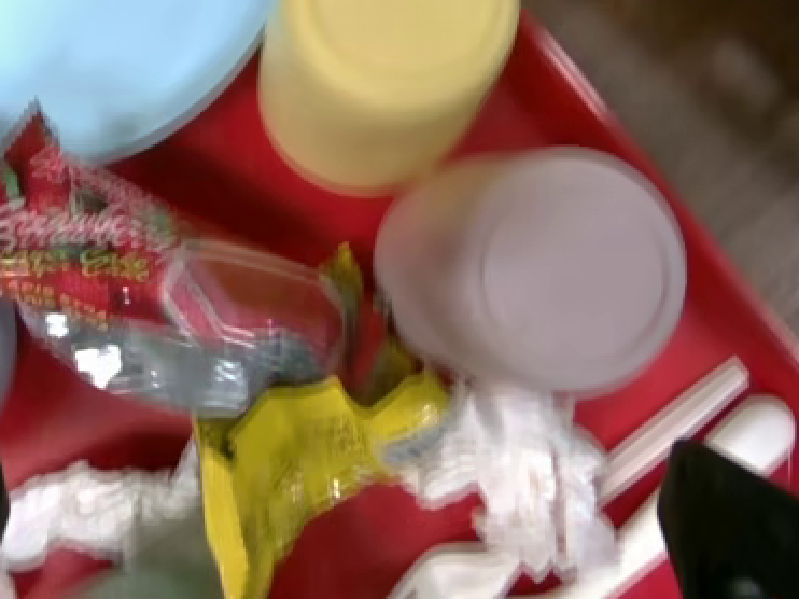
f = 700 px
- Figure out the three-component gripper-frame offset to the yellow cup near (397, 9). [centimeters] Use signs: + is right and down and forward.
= [1.4, -4.7, 9.1]
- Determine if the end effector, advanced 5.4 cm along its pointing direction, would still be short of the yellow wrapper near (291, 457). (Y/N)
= Y.
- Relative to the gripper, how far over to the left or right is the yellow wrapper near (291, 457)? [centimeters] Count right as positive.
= -1.3
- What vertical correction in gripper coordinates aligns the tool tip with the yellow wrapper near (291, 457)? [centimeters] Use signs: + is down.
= 7.5
